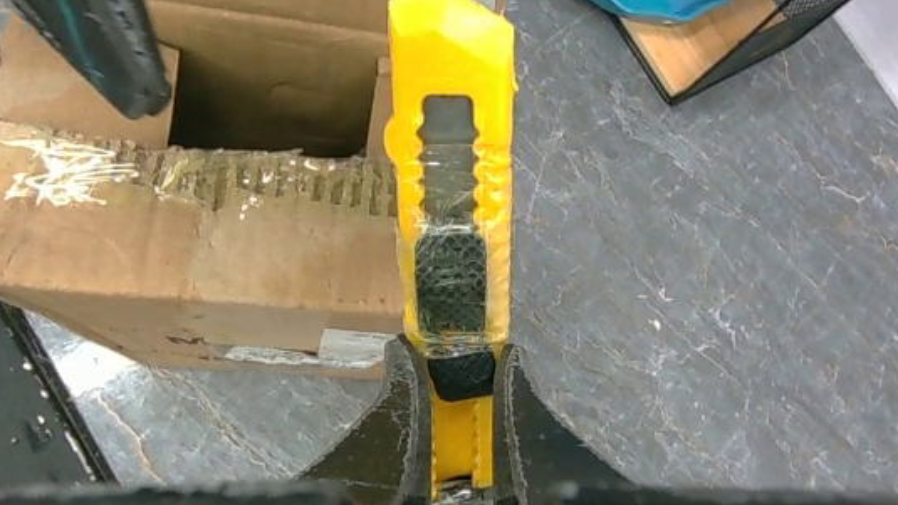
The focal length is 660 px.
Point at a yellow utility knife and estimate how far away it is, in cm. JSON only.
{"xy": [452, 46], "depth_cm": 11.5}
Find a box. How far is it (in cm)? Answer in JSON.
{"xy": [214, 232], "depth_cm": 20.7}
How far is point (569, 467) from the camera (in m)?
0.081
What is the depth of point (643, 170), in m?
0.520
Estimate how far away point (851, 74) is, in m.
0.612
